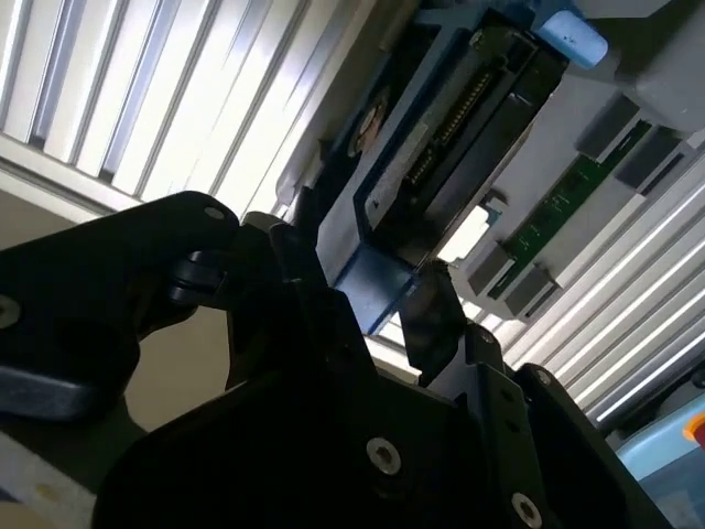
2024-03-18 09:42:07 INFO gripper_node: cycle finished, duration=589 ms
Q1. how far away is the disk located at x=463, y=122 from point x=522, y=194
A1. 18.6 cm.

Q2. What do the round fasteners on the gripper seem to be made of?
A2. Shiny metal

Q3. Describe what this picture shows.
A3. A black robot gripper reaches toward a device with blue rails and a dark connector, with a green circuit board and ribbed light-coloured panels nearby.

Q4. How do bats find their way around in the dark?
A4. Many bats make high-pitched sounds and listen for the echoes.

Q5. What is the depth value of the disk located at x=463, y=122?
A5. 11.0 cm.

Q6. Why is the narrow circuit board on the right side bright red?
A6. The narrow circuit board on the right is green, not red.

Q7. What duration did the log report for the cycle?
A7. 589 ms

